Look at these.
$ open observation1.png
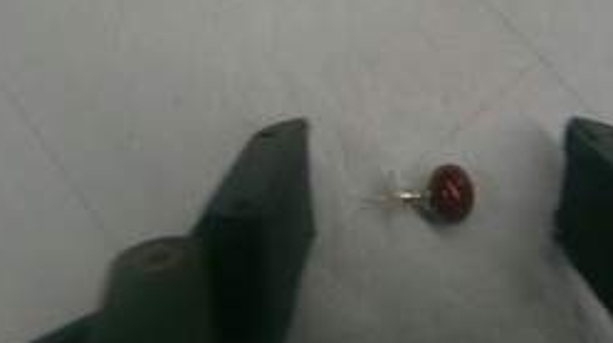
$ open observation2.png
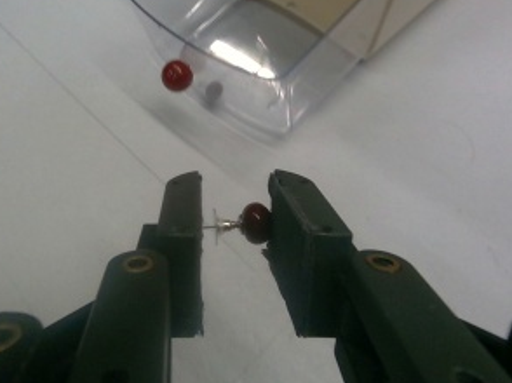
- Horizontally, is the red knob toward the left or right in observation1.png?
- Right.
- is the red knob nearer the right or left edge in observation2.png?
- Left.
